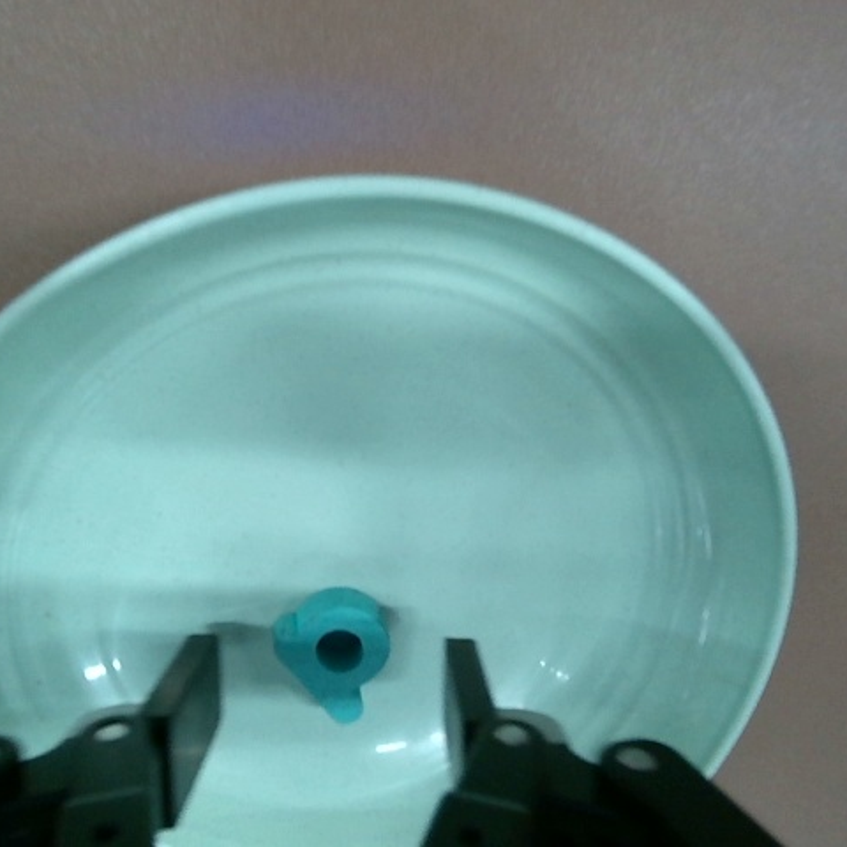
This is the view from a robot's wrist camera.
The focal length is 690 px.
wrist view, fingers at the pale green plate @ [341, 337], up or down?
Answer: up
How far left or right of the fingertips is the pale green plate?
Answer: right by 0.003 metres
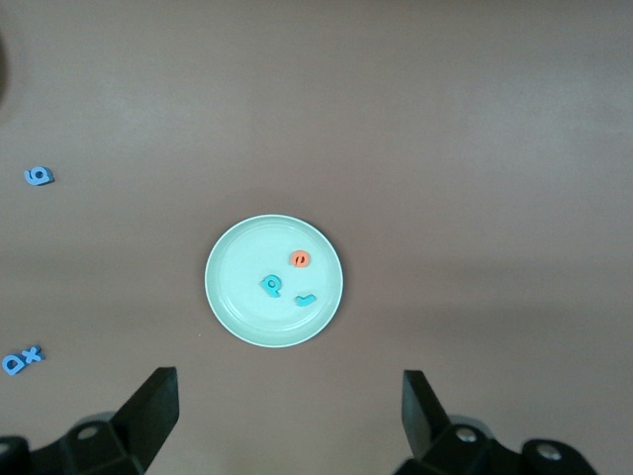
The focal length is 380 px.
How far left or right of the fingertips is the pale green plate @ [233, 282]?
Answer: left by 0.112 metres
